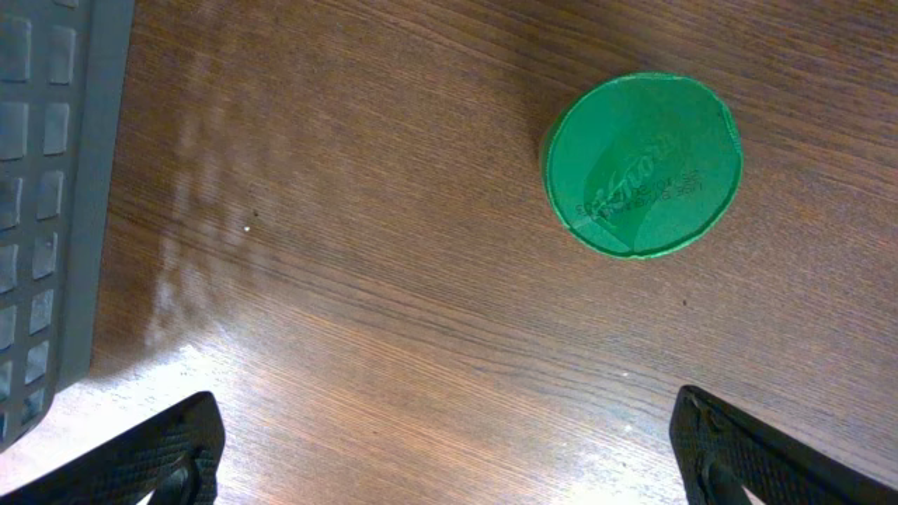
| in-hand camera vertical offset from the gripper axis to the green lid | Up 3cm. |
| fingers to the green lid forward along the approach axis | 9cm. |
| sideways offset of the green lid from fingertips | Right 7cm. |
